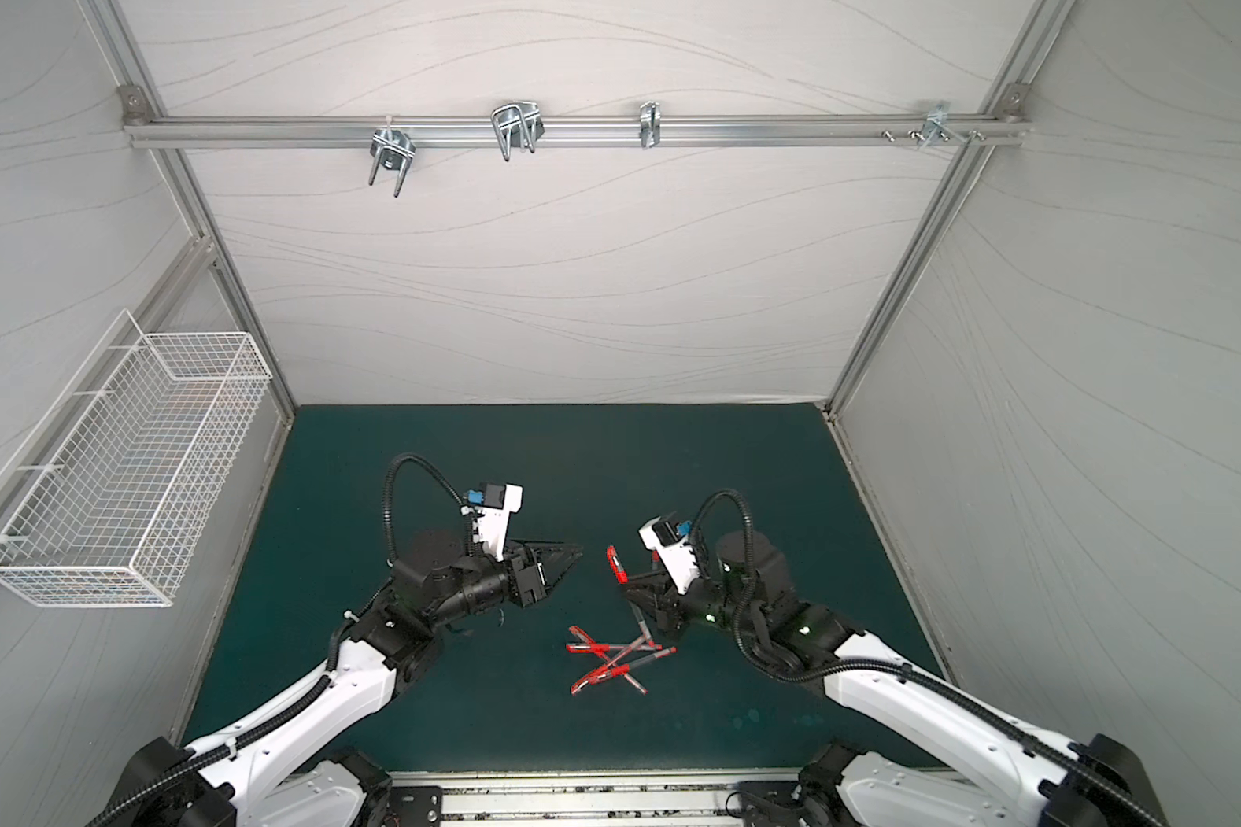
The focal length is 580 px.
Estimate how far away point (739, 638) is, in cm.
62.0
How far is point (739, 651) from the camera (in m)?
0.617
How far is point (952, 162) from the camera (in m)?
0.892
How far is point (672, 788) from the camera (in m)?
0.788
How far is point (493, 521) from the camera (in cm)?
68.1
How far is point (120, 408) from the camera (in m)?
0.729
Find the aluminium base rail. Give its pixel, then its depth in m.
(500, 818), 0.763 m
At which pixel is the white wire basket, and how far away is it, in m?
(105, 503), 0.690 m
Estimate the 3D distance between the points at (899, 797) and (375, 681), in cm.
53.7
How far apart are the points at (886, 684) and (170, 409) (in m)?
0.908
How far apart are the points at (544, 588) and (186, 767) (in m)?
0.377
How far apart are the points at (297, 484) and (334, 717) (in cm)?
73.6
